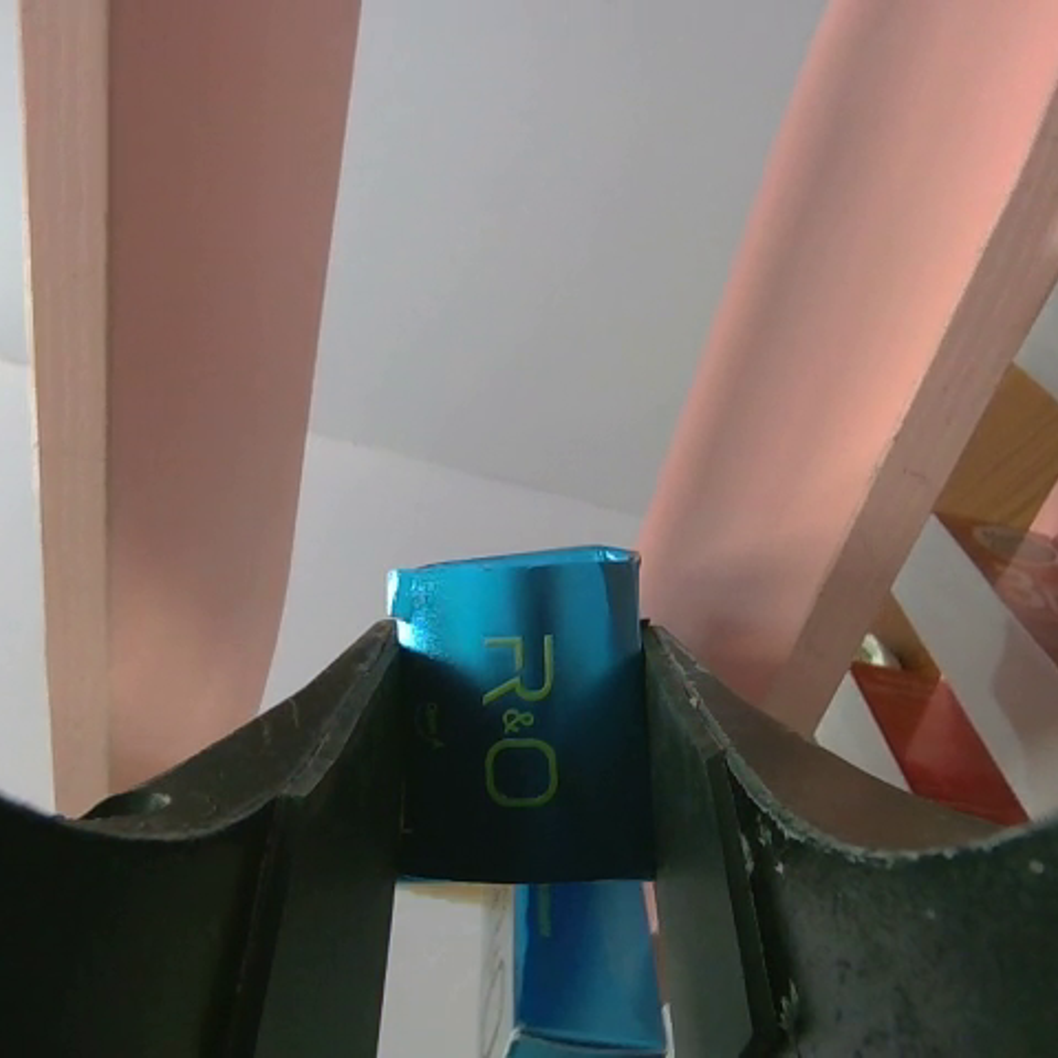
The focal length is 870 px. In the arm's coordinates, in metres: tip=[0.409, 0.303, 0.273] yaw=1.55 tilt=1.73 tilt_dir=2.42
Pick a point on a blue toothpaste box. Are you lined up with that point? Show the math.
Blue toothpaste box: pixel (516, 726)
Spot straight below the gripper: (875, 732)
Gap right in the picture ≈ -0.004 m
Gap up in the picture ≈ -0.025 m
Picture right, in the arm's axes = (cos(yaw), sin(yaw)) = (cos(1.55), sin(1.55)) = (0.021, 1.000)
Picture up, in the arm's axes = (-sin(yaw), cos(yaw)) = (-1.000, 0.021)
Move = gap right · picture right + gap up · picture up = -0.004 · (0.021, 1.000) + (-0.025) · (-1.000, 0.021) = (0.025, -0.005) m
Goal = tip + move = (0.409, 0.303) + (0.025, -0.005) = (0.434, 0.298) m
Distance to move = √(0.025² + (-0.005)²) = 0.025 m
Lined up (within 0.02 m)? 0.025 ≥ 0.02, so no
